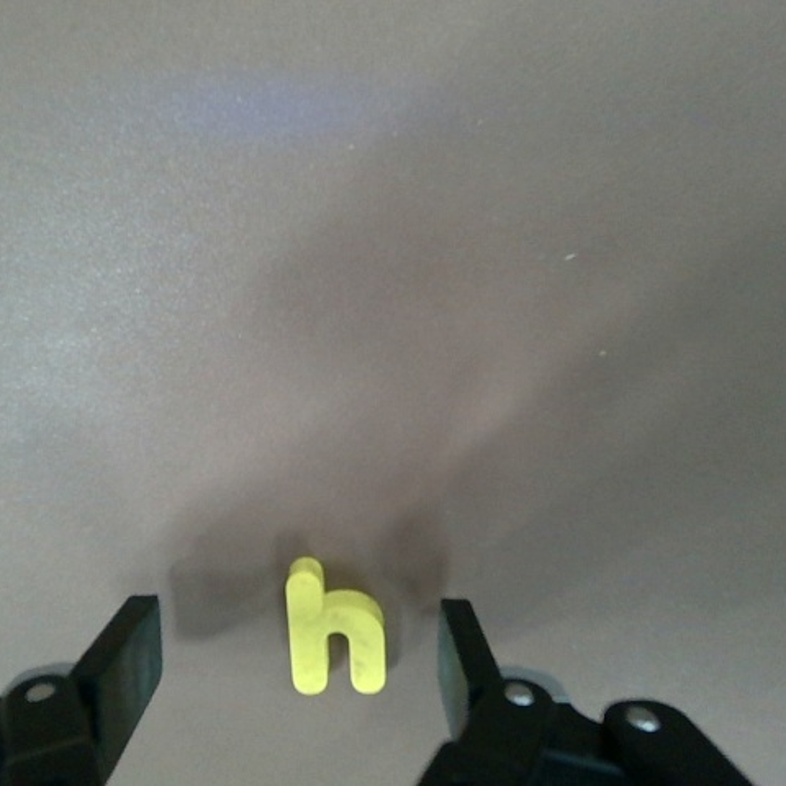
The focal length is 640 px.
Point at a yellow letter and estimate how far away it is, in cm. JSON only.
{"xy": [318, 613], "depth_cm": 15.0}
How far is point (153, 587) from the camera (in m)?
0.16
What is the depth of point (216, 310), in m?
0.14
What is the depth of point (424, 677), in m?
0.16
